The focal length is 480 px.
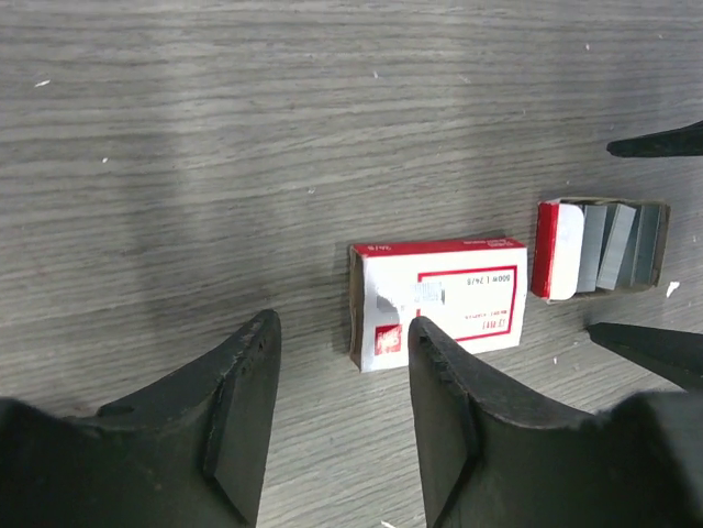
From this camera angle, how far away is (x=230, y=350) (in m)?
0.106

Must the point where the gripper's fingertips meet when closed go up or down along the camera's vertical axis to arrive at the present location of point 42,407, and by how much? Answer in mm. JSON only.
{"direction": "down", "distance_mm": 20}

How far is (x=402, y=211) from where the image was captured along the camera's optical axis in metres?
0.165

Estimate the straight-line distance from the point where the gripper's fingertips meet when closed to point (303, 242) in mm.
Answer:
28

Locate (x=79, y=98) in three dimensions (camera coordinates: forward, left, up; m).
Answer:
(0.118, 0.069, 0.042)

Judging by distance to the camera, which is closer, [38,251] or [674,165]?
[38,251]

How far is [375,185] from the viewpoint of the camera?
0.519ft

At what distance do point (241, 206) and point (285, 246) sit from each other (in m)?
0.019

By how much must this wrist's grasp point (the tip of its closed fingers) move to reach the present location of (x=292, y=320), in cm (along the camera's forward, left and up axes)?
(0.5, 1.5, 0.0)

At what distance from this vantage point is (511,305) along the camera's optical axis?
176mm

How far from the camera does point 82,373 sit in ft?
0.426

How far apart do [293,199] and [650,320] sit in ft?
0.647

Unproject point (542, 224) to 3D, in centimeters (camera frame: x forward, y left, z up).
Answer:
(18.9, -7.6, 1.6)

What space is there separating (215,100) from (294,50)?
2.8cm

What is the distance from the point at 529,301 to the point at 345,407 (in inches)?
3.53

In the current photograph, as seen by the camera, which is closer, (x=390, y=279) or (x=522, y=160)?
(x=390, y=279)

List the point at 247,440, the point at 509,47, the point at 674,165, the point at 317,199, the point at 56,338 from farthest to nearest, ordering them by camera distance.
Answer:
the point at 674,165 > the point at 509,47 > the point at 317,199 > the point at 56,338 > the point at 247,440

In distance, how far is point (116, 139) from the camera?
0.124m

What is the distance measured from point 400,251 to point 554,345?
9.9 centimetres

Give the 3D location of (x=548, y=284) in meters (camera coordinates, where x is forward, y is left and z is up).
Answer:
(0.187, -0.078, -0.008)

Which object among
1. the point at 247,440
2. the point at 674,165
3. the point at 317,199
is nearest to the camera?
the point at 247,440

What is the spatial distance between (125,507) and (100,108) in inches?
4.05

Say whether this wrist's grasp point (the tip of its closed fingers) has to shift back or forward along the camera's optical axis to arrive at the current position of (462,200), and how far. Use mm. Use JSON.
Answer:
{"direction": "forward", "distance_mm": 25}

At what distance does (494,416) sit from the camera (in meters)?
0.067

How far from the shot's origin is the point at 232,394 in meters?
0.088

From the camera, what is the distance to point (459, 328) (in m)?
0.169

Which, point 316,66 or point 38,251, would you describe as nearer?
point 38,251
